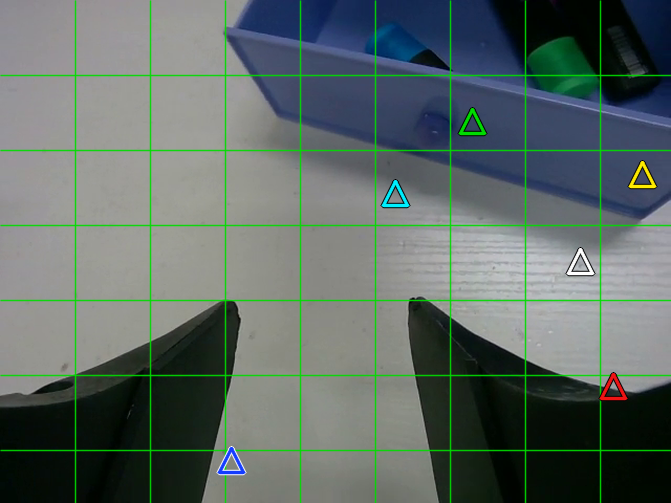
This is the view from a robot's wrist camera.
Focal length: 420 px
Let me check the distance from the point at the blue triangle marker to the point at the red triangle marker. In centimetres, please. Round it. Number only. 20
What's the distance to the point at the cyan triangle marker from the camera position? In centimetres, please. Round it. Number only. 25
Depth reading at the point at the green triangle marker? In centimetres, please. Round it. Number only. 20
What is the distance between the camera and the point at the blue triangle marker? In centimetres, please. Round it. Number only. 22
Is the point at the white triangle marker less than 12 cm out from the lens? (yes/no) no
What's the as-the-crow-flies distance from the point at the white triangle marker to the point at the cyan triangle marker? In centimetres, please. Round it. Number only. 11
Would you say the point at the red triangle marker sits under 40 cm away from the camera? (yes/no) yes
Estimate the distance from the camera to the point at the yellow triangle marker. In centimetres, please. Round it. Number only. 18
